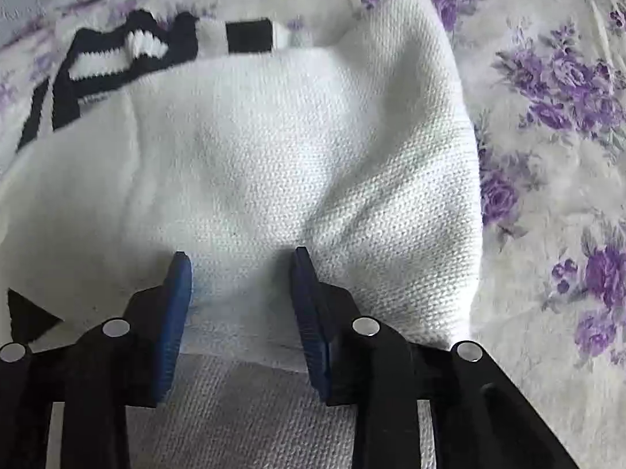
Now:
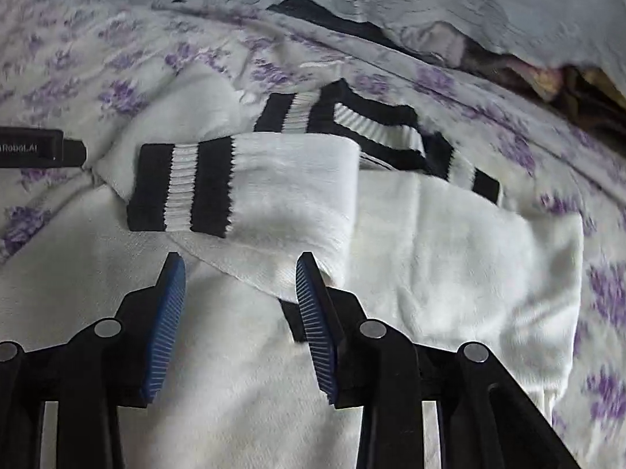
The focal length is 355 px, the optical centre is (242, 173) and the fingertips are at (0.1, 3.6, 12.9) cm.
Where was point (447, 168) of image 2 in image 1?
[196, 47]
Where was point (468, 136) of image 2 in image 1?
out of view
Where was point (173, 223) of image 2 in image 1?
out of view
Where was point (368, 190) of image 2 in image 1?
[90, 139]
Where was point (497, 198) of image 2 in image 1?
[273, 42]
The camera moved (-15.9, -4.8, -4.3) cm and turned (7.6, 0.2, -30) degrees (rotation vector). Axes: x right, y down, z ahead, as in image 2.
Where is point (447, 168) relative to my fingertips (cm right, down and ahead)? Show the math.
Same point in image 1: (196, 47)
Lens distortion: too large to triangulate
Depth by eye ≈ 24.9 cm
Right of the camera ≈ 16.3 cm
Down from the camera ≈ -0.4 cm
Offset = (right, down, depth) - fingertips = (16.3, -0.4, 24.9) - (0.1, 3.6, 12.9) = (16.2, -4.0, 12.0) cm
Between the fingers? no
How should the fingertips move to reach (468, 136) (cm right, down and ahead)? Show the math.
Same point in image 1: out of view, so can't triangulate
Depth by eye ≈ 27.0 cm
Right of the camera ≈ 20.3 cm
Down from the camera ≈ -3.3 cm
Offset = (right, down, depth) - fingertips = (20.3, -3.3, 27.0) - (0.1, 3.6, 12.9) = (20.2, -6.9, 14.1) cm
Between the fingers? no
